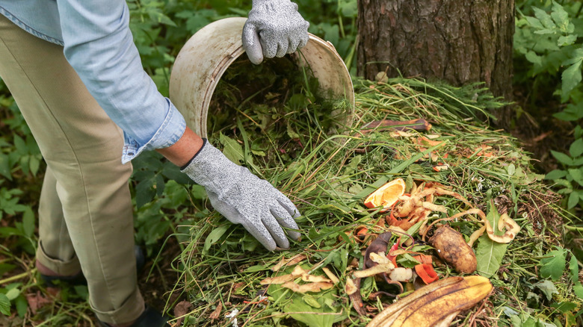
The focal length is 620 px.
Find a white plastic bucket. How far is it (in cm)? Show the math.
Position in the image: (225, 51)
Opposite edges: (173, 71), (346, 68)
Apparent span = √((346 − 173)² + (71 − 68)²) = 173 px
True span ≈ 30.0 cm
Distance from the camera = focal length × true span ÷ apparent span = 620 × 30.0 ÷ 173 = 107.5 cm
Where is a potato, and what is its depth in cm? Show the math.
Position in the image: (454, 249)
Opposite edges: (436, 231), (474, 271)
Apparent span = √((474 − 436)² + (271 − 231)²) = 55 px
True span ≈ 8.4 cm
Distance from the camera = focal length × true span ÷ apparent span = 620 × 8.4 ÷ 55 = 94.7 cm
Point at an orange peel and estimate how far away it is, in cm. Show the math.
Position in the image: (386, 195)
Opposite edges: (366, 207), (404, 183)
Apparent span = √((404 − 366)² + (207 − 183)²) = 45 px
True span ≈ 7.6 cm
Distance from the camera = focal length × true span ÷ apparent span = 620 × 7.6 ÷ 45 = 104.7 cm
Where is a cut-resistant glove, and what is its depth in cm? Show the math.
Position in the image: (244, 197)
Opposite edges: (195, 157), (297, 239)
Apparent span = √((297 − 195)² + (239 − 157)²) = 131 px
True span ≈ 20.3 cm
Distance from the camera = focal length × true span ÷ apparent span = 620 × 20.3 ÷ 131 = 96.1 cm
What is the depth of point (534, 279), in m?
0.976
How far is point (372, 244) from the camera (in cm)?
94.1
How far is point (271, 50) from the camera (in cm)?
100.2
